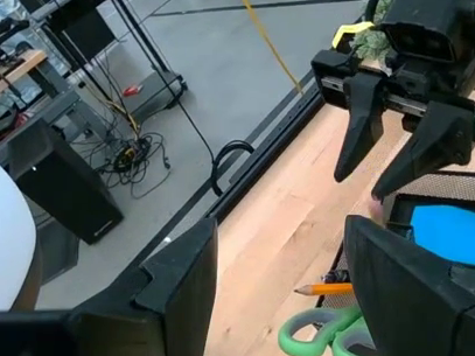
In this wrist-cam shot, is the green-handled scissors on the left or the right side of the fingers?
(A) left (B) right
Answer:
B
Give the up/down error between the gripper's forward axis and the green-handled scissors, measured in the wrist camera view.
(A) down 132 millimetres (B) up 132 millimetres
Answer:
A
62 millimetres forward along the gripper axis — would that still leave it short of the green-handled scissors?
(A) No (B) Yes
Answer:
B
